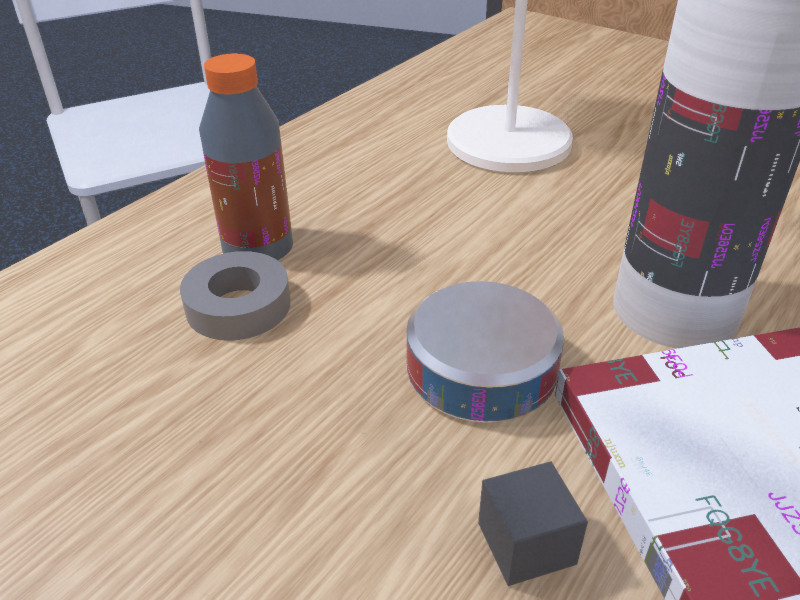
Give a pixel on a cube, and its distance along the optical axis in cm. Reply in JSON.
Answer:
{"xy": [531, 522], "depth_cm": 31.1}

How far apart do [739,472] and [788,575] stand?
5.2 cm

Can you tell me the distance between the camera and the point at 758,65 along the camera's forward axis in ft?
1.098

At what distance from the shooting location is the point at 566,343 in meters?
0.446

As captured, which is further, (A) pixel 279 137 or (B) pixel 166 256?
(B) pixel 166 256

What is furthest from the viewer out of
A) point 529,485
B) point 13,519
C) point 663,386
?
point 663,386

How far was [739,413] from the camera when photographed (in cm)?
37.2

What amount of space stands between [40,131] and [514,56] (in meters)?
2.645

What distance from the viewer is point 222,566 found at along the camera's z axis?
33.3cm

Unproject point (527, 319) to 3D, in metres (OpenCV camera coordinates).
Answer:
(0.069, 0.011, 0.409)

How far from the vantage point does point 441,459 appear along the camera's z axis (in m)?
0.379

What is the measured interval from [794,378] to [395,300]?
22.9 cm

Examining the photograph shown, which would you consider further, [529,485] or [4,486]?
[4,486]

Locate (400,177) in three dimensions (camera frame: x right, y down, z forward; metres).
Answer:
(0.000, -0.098, 0.600)

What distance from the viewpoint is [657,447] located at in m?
0.356

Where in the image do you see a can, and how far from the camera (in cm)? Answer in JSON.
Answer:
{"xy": [484, 351], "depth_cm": 38.9}

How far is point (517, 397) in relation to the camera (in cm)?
38.4

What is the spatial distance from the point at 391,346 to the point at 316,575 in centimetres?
15.2

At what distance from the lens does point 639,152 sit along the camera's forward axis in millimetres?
630
